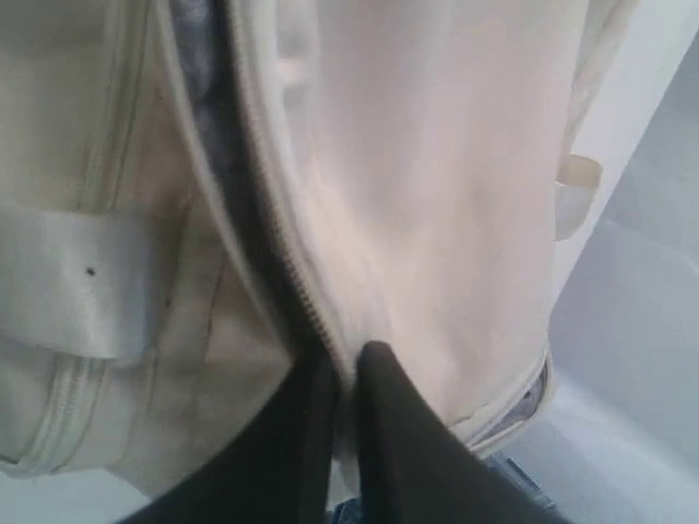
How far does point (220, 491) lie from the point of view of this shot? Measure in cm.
6.3 cm
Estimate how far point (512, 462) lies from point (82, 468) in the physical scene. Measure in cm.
81.9 cm
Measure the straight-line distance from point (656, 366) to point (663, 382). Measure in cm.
2.1 cm
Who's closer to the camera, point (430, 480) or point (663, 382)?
point (430, 480)
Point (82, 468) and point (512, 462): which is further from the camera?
point (512, 462)
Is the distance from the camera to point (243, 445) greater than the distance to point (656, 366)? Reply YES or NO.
NO
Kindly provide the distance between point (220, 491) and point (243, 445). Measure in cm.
1.2 cm
